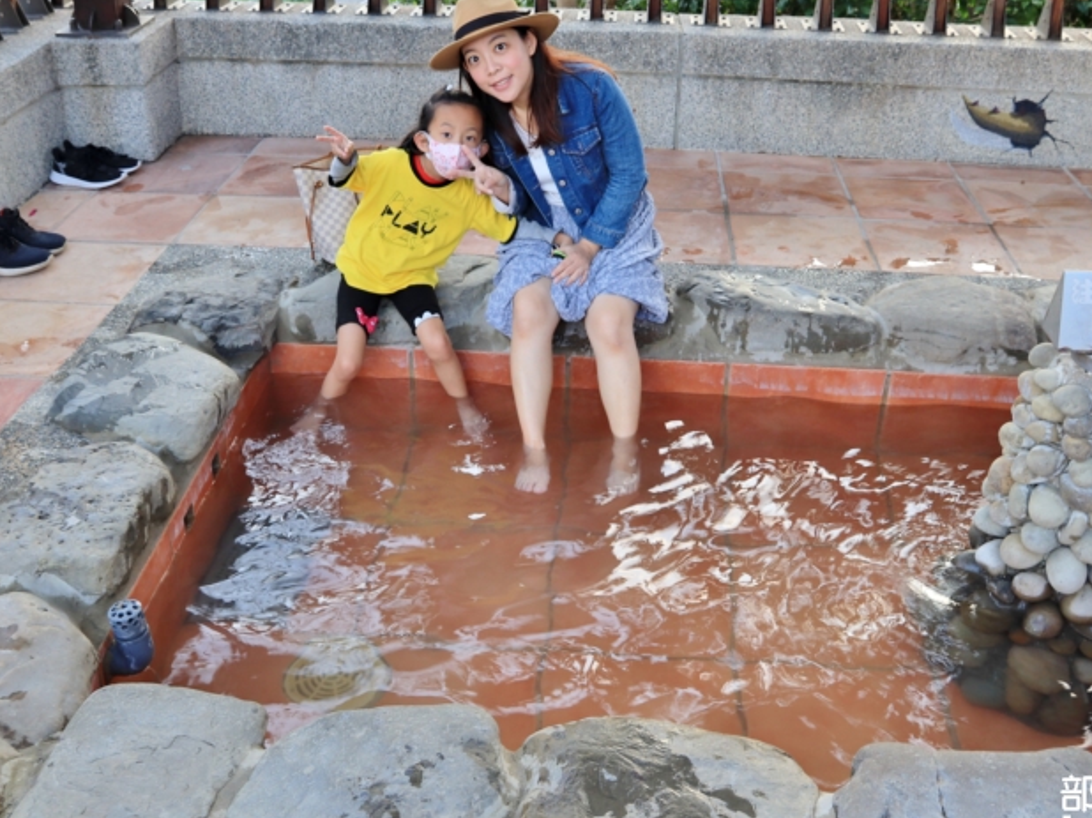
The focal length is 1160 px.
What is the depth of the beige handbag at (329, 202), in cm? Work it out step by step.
Opposite edges: (311, 160), (333, 264)
Real span across the line of sight: about 34.3 cm
Span in pixels = sqrt((333 - 311)^2 + (264 - 160)^2) = 106 px
Distance = focal length * real span / span in pixels = 1160 * 34.3 / 106 = 375.4 cm
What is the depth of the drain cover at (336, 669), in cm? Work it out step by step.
Opposite edges: (282, 682), (391, 671)
Real span across the line of sight: about 24.9 cm
Span in pixels = sqrt((391 - 282)^2 + (682 - 671)^2) = 110 px
Distance = focal length * real span / span in pixels = 1160 * 24.9 / 110 = 262.6 cm
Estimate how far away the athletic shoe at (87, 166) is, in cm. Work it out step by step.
Opposite edges: (52, 164), (125, 176)
Real span across the line of sight: about 32.2 cm
Span in pixels = sqrt((125 - 52)^2 + (176 - 164)^2) = 74 px
Distance = focal length * real span / span in pixels = 1160 * 32.2 / 74 = 504.8 cm
